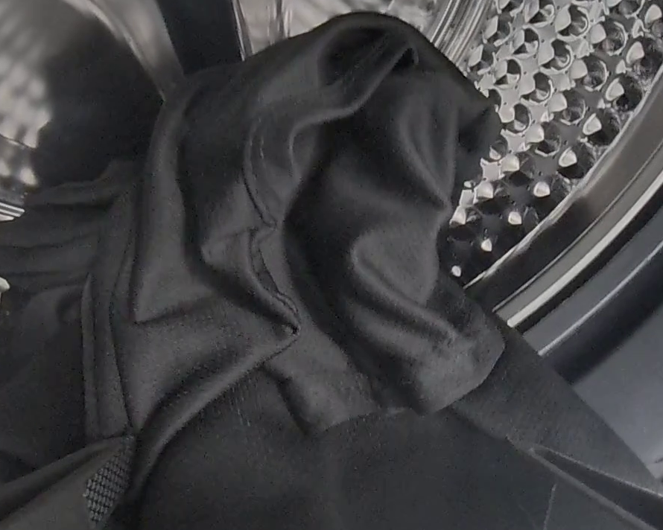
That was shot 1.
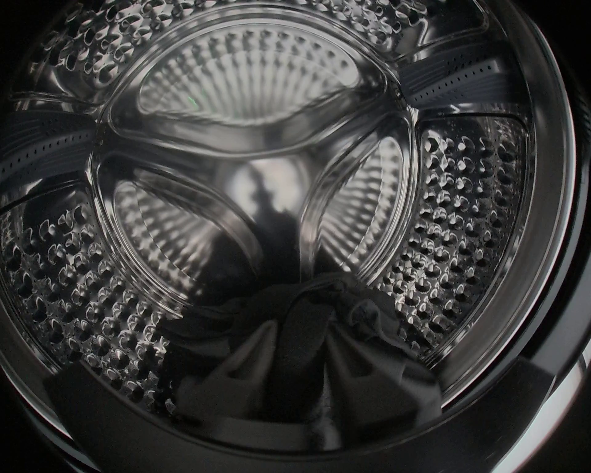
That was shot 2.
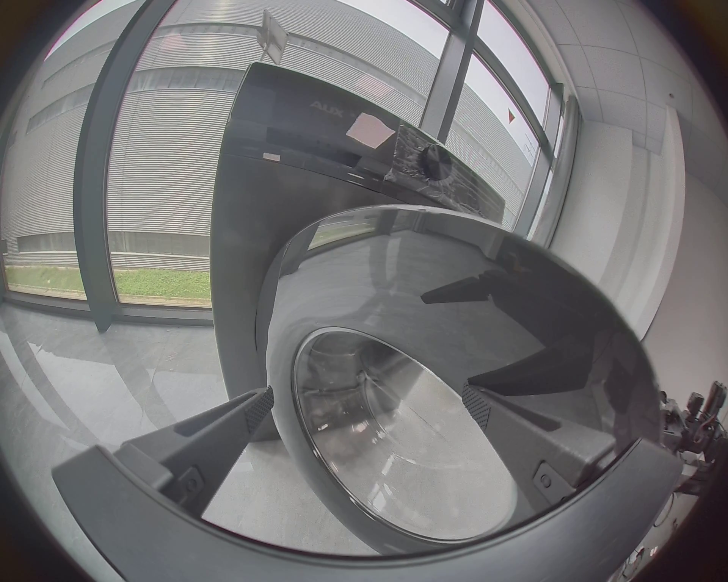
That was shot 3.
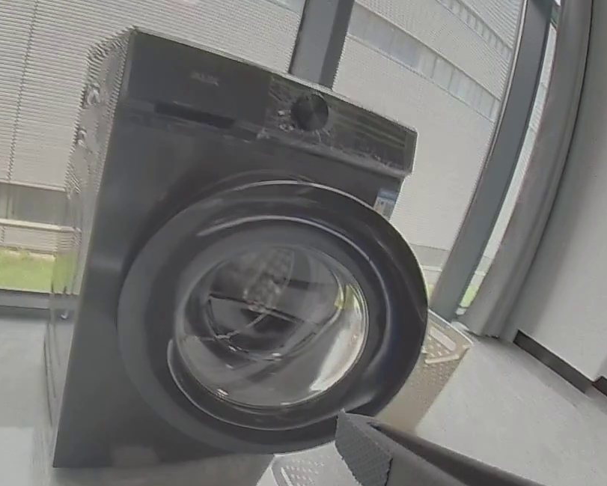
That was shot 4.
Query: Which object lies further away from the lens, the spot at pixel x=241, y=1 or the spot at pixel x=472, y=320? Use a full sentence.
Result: In this photo, of the spot at pixel x=241, y=1 and the spot at pixel x=472, y=320, the more distant one is the spot at pixel x=472, y=320.
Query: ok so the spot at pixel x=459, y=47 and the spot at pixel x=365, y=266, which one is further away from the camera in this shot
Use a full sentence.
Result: Between the spot at pixel x=459, y=47 and the spot at pixel x=365, y=266, the more distant from the lens is the spot at pixel x=459, y=47.
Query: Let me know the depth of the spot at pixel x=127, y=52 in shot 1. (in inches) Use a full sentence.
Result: The spot at pixel x=127, y=52 in shot 1 appears at a camera distance of 7.1 inches.
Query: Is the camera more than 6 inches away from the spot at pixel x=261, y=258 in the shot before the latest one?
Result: yes
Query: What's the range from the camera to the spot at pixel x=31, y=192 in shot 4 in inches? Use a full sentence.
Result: By my estimate, the spot at pixel x=31, y=192 in shot 4 is 36.3 inches from the camera.
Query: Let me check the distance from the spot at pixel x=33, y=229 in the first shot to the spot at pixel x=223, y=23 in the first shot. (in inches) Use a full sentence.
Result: A string stretched from the spot at pixel x=33, y=229 in the first shot to the spot at pixel x=223, y=23 in the first shot would measure 5.9 inches.
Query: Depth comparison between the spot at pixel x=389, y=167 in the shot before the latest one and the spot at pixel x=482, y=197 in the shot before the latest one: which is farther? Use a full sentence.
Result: Of the spot at pixel x=389, y=167 in the shot before the latest one and the spot at pixel x=482, y=197 in the shot before the latest one, the one farther from the camera is the spot at pixel x=482, y=197 in the shot before the latest one.
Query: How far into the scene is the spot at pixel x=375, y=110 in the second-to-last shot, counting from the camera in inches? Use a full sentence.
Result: From where the picture was taken, the spot at pixel x=375, y=110 in the second-to-last shot is about 8.1 inches away.
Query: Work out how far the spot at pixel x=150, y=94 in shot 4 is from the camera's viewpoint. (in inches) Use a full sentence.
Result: The picture puts the spot at pixel x=150, y=94 in shot 4 at a depth of 17.2 inches.
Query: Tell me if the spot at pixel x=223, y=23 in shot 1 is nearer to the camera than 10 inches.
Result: yes
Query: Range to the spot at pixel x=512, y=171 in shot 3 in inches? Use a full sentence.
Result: In camera coordinates, the spot at pixel x=512, y=171 in shot 3 has a depth of 48.7 inches.
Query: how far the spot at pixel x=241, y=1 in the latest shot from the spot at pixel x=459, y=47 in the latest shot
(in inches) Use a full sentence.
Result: In the real scene, the spot at pixel x=241, y=1 in the latest shot and the spot at pixel x=459, y=47 in the latest shot are separated by 44.6 inches, point to point.
